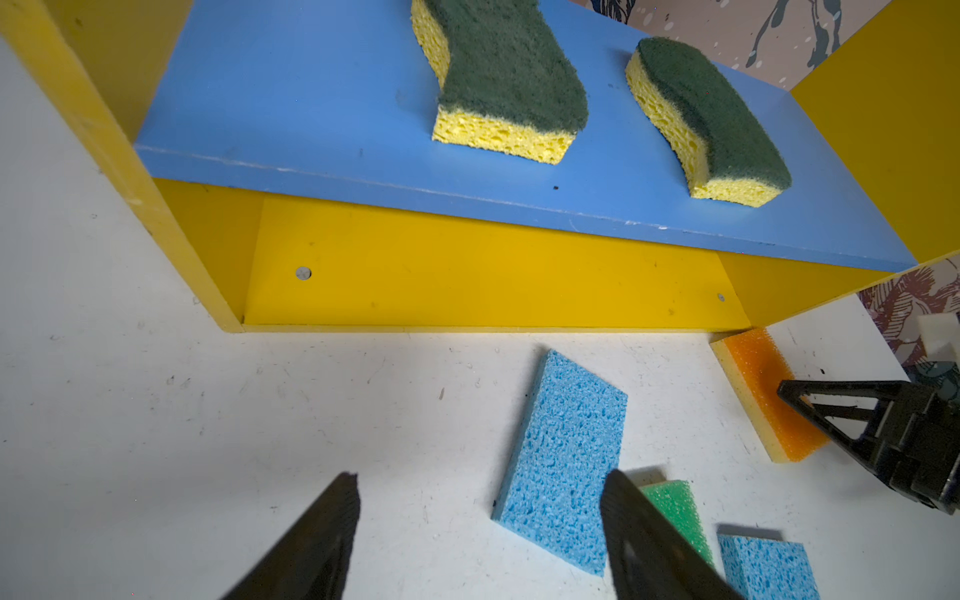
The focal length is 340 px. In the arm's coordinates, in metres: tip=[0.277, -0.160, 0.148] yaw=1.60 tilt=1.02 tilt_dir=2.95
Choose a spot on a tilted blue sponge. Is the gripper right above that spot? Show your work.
Tilted blue sponge: pixel (566, 456)
Where the gripper would land: (397, 495)
Error right in the image ≈ 0.113 m
Error up in the image ≈ 0.021 m
Image right, in the arm's axes = (cos(yaw), sin(yaw)) = (cos(1.60), sin(1.60)) = (-0.029, 1.000)
Image up, in the arm's axes = (-sin(yaw), cos(yaw)) = (-1.000, -0.029)
Move = error right × image right + error up × image up = 0.113 × (-0.029, 1.000) + 0.021 × (-1.000, -0.029) = (-0.024, 0.112) m
Target = tip + move = (0.277, -0.160) + (-0.024, 0.112) = (0.253, -0.048) m
Length of the move = √((-0.024)² + 0.112²) = 0.115 m
Lined up (within 0.02 m)? 0.115 ≥ 0.02, so no
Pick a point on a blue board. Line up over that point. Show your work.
Blue board: pixel (311, 104)
Where the gripper would land: (397, 495)
Error right in the image ≈ -0.068 m
Error up in the image ≈ 0.120 m
Image right, in the arm's axes = (cos(yaw), sin(yaw)) = (cos(1.60), sin(1.60)) = (-0.029, 1.000)
Image up, in the arm's axes = (-sin(yaw), cos(yaw)) = (-1.000, -0.029)
Move = error right × image right + error up × image up = -0.068 × (-0.029, 1.000) + 0.120 × (-1.000, -0.029) = (-0.118, -0.071) m
Target = tip + move = (0.277, -0.160) + (-0.118, -0.071) = (0.159, -0.231) m
Length of the move = √((-0.118)² + (-0.071)²) = 0.138 m
Lined up before moving (within 0.02 m)? 0.138 ≥ 0.02, so no
